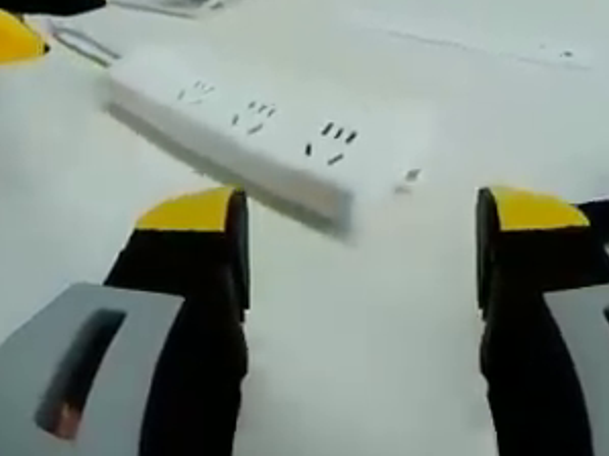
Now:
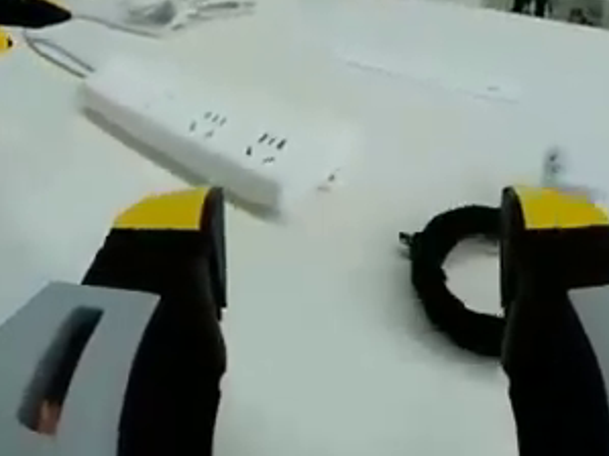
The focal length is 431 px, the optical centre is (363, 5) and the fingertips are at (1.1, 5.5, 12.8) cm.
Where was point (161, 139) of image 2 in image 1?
[193, 136]
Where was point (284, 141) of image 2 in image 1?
[354, 133]
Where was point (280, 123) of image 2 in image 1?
[342, 111]
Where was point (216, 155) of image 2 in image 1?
[257, 153]
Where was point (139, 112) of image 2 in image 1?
[168, 105]
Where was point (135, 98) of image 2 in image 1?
[165, 89]
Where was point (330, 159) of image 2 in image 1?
[405, 152]
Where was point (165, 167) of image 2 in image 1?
[195, 167]
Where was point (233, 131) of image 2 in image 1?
[282, 124]
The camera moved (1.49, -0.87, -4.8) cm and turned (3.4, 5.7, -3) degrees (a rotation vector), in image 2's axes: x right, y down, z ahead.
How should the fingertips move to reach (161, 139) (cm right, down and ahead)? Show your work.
Same point in image 1: (193, 136)
Lens distortion: too large to triangulate
Depth by eye ≈ 24.1 cm
Right of the camera ≈ -12.7 cm
Down from the camera ≈ 8.4 cm
Offset = (right, down, depth) - fingertips = (-12.7, 8.4, 24.1) - (1.1, 5.5, 12.8) = (-13.8, 2.9, 11.3) cm
Is that point where the fingertips would close? no
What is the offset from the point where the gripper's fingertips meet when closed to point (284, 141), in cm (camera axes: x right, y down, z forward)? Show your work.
Same point in image 1: (354, 133)
Lens distortion: too large to triangulate
Depth by eye ≈ 23.6 cm
Right of the camera ≈ -4.6 cm
Down from the camera ≈ 7.8 cm
Offset = (right, down, depth) - fingertips = (-4.6, 7.8, 23.6) - (1.1, 5.5, 12.8) = (-5.7, 2.3, 10.8) cm
Is that point where the fingertips would close? no
